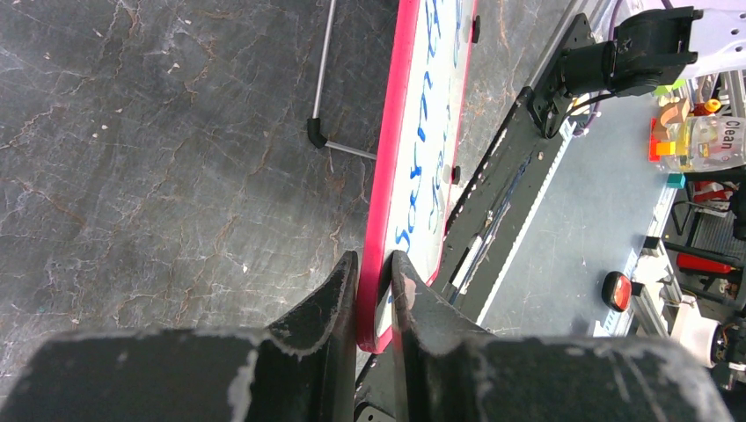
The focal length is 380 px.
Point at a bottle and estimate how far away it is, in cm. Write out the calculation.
Pixel: (708, 136)
Opposite edges: (704, 116), (704, 170)
Size in pixels = 170 - 116 = 54 px
True size ~ 11.2 cm
Distance from the camera = focal length * true size / size in pixels = 380 * 11.2 / 54 = 78.8 cm
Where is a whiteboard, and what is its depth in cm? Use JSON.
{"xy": [402, 171], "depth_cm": 13.1}
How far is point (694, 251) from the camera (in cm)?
390.6
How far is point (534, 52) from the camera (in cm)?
50.6
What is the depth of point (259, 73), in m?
0.289
